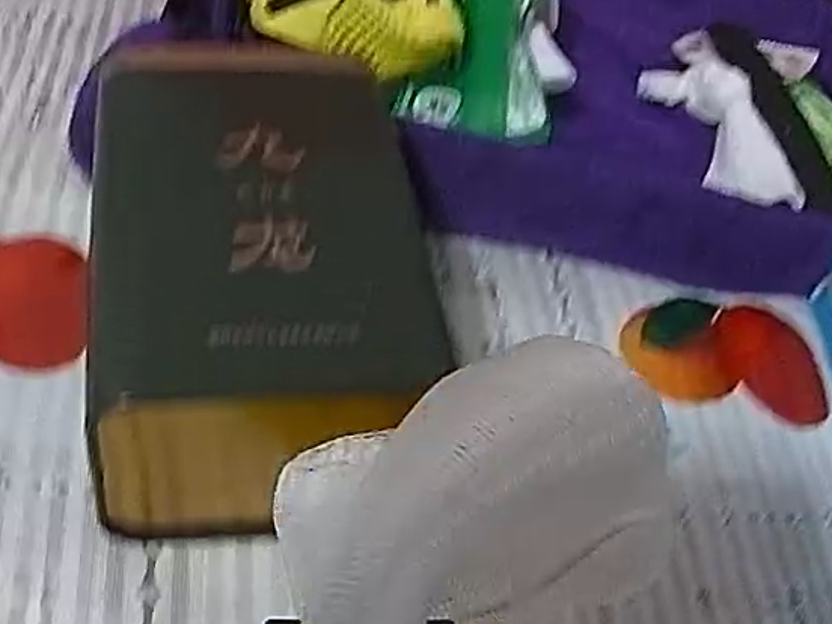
Query: If the box seen at (250, 288) were nudged away from the picture's centre line, which way would it travel, left or right?
(1) right (2) left
Result: 2
Query: Would the NumPy slice img[:, :img.shape[1] // 2] include the part of the box seen at (250, 288)?
(1) no (2) yes
Result: 2
